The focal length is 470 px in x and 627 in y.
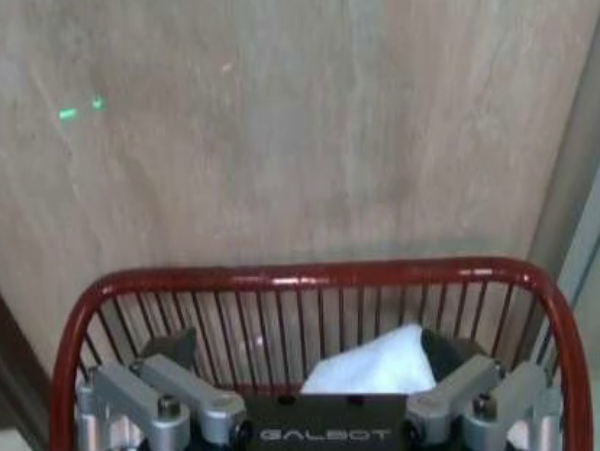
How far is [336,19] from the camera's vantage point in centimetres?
29.9

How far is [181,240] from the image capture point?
0.390 metres

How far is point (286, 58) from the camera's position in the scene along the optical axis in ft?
1.020

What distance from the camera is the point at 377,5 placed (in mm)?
296

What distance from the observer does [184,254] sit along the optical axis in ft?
1.296

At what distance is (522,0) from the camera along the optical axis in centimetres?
30.1

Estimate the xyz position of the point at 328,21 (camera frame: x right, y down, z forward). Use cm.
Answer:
(1.8, -9.9, 29.9)

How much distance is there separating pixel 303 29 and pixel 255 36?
0.031m

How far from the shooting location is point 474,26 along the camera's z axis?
0.308 metres

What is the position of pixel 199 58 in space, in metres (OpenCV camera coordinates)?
(-0.067, -0.083, 0.306)

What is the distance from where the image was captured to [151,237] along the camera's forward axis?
0.385m

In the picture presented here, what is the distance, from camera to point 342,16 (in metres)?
0.298

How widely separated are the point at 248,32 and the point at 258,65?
0.019 m

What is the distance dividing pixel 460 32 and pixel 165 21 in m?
0.192

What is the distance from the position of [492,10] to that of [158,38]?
0.216m

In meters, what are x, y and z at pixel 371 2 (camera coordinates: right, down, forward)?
(0.046, -0.107, 0.294)
